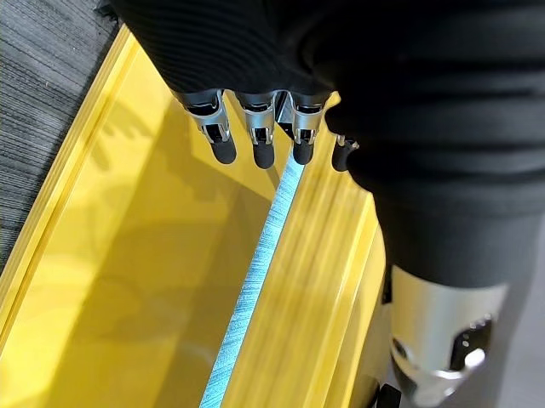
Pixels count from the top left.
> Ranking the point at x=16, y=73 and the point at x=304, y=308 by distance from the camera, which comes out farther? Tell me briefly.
That's the point at x=16, y=73.
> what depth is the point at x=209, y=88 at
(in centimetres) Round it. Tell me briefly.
It's 9 cm away.
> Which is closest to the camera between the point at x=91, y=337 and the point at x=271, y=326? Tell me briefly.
The point at x=271, y=326, it seems.
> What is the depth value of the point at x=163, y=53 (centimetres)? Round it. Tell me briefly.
The point at x=163, y=53 sits about 7 cm away.
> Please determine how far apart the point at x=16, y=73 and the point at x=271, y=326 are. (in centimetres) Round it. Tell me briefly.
48 cm or so.
